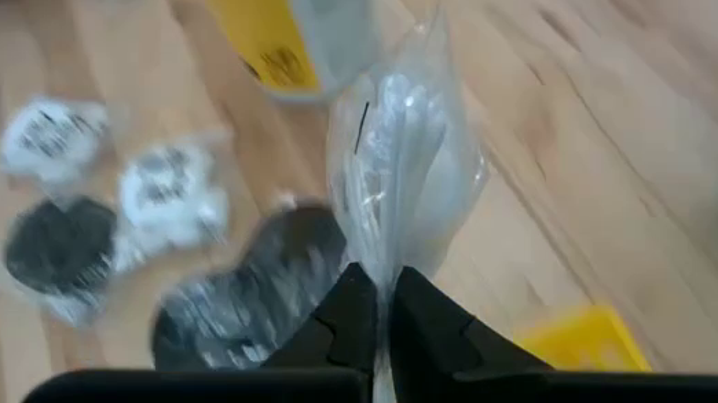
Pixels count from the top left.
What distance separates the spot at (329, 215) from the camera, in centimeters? 29.5 cm, roughly.
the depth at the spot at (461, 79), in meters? The camera is 0.331 m from the spot at (461, 79).
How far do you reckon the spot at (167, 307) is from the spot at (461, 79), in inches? Somewhere around 10.0 in.
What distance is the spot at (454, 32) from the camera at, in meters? It's roughly 0.347 m from the lens.
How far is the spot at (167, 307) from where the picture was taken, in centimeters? Roughly 26.5 cm.
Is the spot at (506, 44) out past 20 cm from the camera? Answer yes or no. Yes
